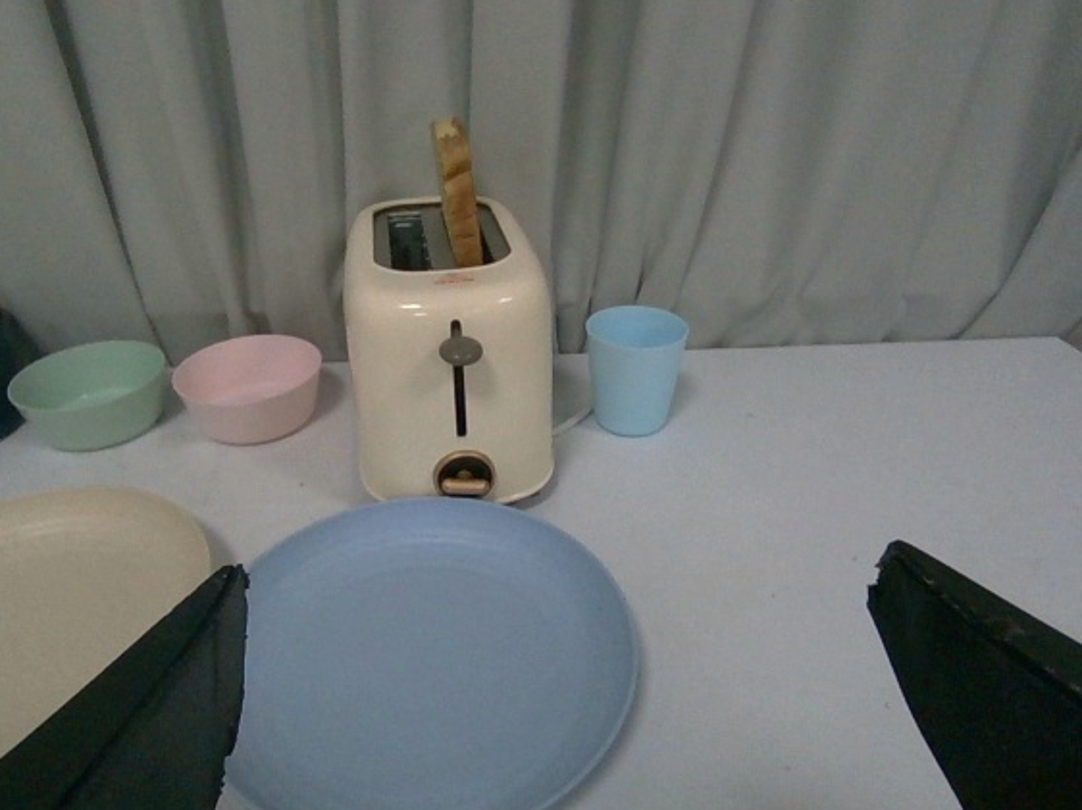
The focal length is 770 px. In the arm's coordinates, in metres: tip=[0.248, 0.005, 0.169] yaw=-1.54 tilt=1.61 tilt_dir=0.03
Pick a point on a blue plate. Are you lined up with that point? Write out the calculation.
Blue plate: pixel (428, 668)
Going straight down, the gripper lands: below the picture
Gap right in the picture ≈ -0.037 m
Gap up in the picture ≈ 0.215 m
Picture right, in the arm's axes = (cos(yaw), sin(yaw)) = (cos(-1.54), sin(-1.54)) = (0.031, -1.000)
Picture up, in the arm's axes = (-sin(yaw), cos(yaw)) = (1.000, 0.031)
Move = gap right × picture right + gap up × picture up = -0.037 × (0.031, -1.000) + 0.215 × (1.000, 0.031) = (0.214, 0.044) m
Target = tip + move = (0.248, 0.005) + (0.214, 0.044) = (0.462, 0.049) m
Length of the move = √(0.214² + 0.044²) = 0.218 m
Lined up (within 0.02 m)? 0.218 ≥ 0.02, so no
